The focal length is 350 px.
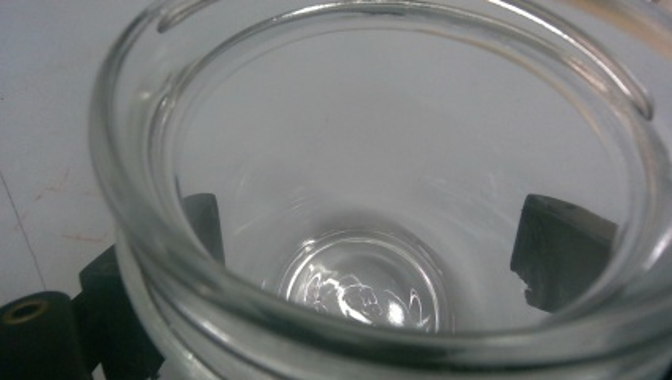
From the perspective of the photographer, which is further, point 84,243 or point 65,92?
point 65,92

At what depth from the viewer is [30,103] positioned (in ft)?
0.64

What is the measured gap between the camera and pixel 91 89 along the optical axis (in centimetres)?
20.3

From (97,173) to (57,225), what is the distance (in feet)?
0.10

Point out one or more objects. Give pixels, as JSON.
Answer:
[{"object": "clear round glass jar", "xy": [381, 197]}]

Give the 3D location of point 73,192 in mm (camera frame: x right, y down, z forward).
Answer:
(-121, 1, 159)

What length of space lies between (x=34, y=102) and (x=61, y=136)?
0.04 m

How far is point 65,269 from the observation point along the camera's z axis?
0.446 feet

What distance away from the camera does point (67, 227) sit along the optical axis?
0.15 metres

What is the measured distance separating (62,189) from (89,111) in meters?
0.06

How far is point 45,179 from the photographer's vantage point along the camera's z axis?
16.3 cm

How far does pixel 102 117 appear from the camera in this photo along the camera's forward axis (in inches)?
7.36

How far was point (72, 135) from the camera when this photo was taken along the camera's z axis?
0.593 ft

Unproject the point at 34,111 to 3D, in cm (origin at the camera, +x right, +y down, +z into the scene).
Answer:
(-16.9, -4.5, 19.2)

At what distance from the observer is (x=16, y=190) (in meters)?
0.16
